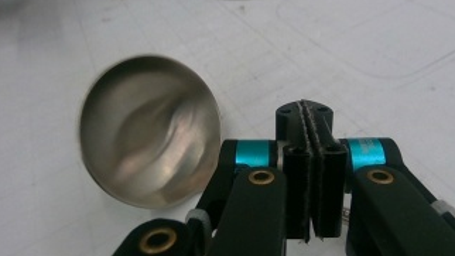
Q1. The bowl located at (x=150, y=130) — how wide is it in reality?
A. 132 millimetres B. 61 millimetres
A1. B. 61 millimetres

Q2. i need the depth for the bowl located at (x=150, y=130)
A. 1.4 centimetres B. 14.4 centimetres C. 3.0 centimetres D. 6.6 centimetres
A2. B. 14.4 centimetres

